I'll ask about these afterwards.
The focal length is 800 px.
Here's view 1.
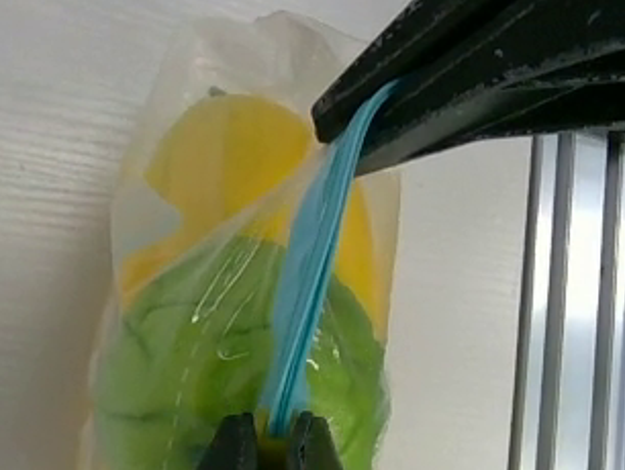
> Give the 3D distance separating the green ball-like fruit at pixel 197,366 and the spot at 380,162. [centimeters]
approximately 5.3 centimetres
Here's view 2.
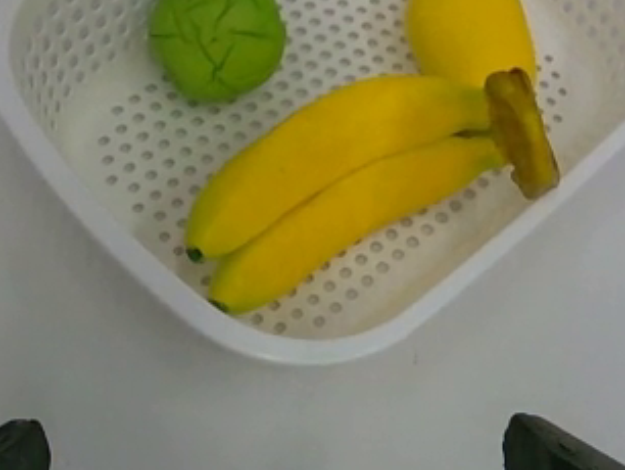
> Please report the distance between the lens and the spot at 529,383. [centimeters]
approximately 41.5 centimetres
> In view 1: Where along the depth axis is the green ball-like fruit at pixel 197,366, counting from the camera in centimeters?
approximately 15.1 centimetres
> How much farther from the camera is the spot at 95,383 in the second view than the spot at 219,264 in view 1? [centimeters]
20.9 centimetres
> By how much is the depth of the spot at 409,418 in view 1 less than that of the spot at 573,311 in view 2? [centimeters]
10.3 centimetres
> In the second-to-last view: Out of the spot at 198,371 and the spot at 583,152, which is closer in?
the spot at 198,371
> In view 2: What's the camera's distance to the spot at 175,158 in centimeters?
approximately 43.4 centimetres
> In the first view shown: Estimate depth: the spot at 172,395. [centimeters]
approximately 15.1 centimetres
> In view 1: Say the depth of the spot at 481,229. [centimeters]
approximately 37.1 centimetres
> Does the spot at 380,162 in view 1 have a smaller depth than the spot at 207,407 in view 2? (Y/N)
Y
